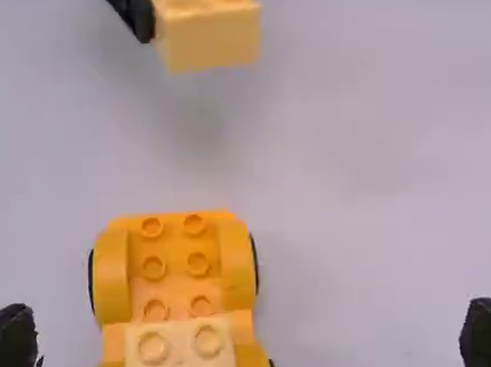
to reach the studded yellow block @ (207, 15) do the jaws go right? no
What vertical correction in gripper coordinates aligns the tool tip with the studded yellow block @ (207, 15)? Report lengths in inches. up: 2.1 in
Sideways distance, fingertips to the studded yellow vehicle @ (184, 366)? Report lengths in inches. left: 0.8 in
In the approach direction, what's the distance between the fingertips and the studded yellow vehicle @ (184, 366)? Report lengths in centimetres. about 2.2 cm
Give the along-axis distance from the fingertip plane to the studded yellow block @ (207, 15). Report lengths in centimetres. about 7.4 cm
